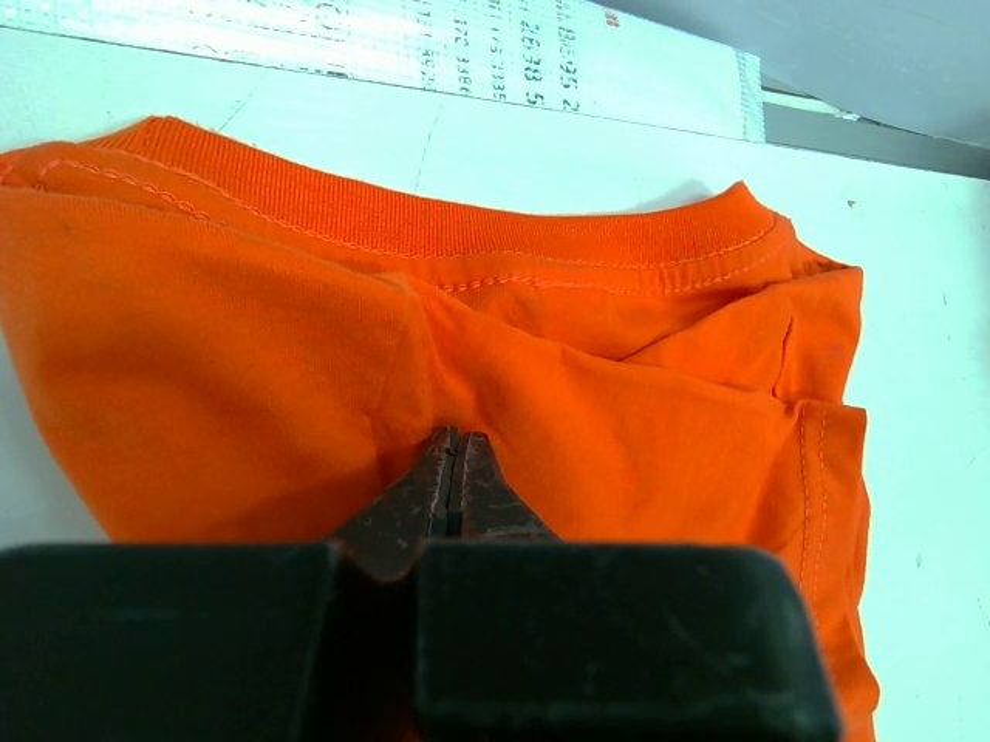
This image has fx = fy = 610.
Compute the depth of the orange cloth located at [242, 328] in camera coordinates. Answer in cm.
12

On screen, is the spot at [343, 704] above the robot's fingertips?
no

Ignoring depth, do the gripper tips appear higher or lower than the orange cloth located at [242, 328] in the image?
lower

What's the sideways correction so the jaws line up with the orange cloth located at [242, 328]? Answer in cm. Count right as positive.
-4

